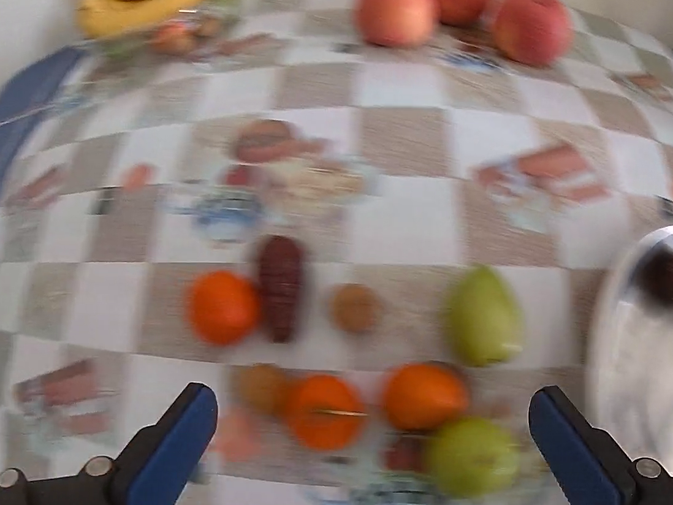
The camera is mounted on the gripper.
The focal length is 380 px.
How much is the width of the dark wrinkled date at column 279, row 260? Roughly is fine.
2 cm
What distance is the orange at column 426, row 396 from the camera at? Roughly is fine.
16 cm
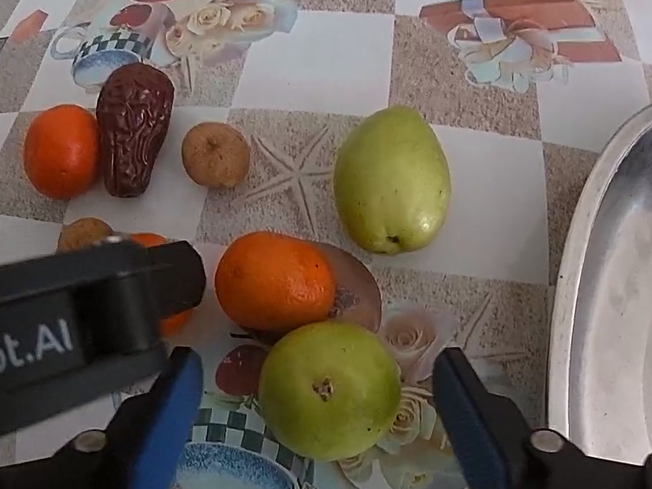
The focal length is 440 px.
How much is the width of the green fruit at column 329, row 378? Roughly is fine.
3 cm
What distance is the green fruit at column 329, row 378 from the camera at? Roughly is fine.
10 cm
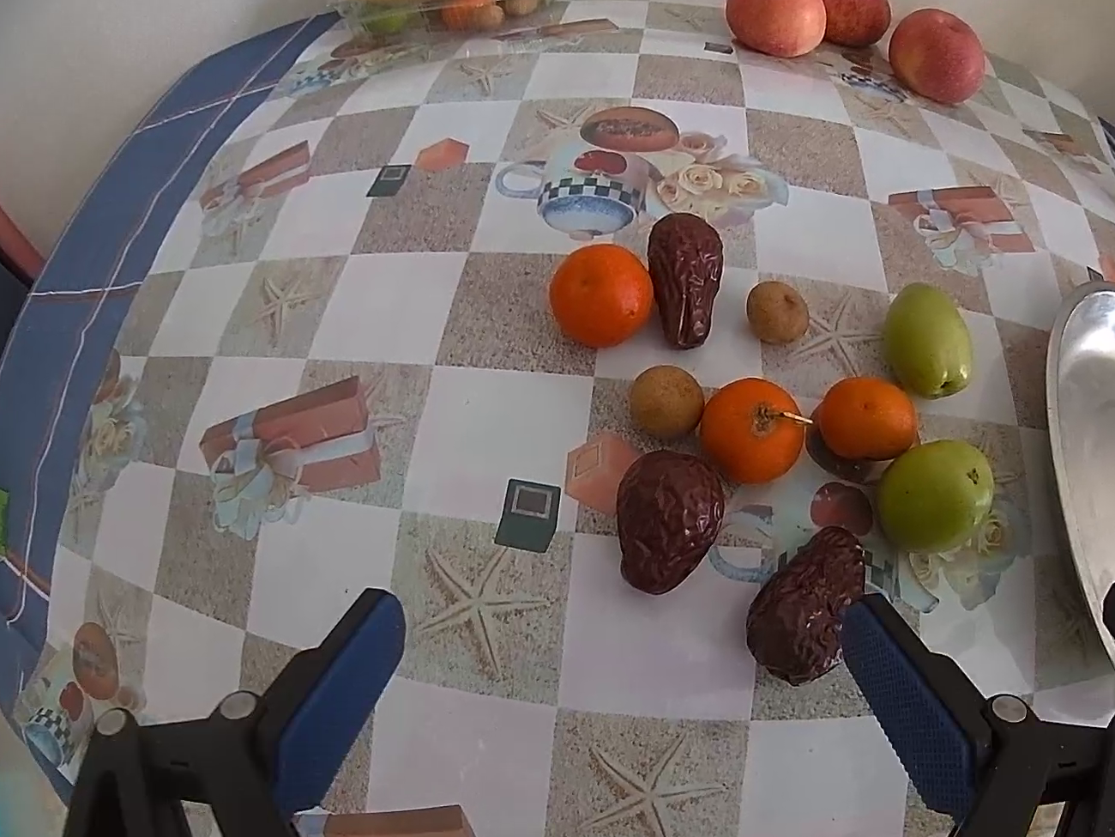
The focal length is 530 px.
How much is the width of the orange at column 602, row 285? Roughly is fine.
4 cm
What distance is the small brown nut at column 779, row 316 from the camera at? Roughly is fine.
19 cm
